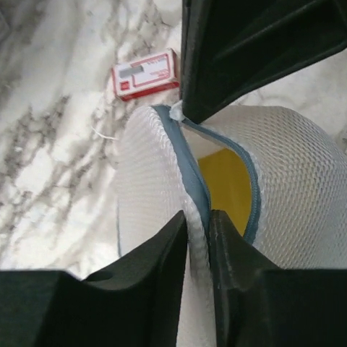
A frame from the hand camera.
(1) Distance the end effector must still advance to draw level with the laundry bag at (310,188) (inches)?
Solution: ~0.6 inches
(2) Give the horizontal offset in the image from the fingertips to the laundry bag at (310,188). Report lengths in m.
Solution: 0.056 metres to the right
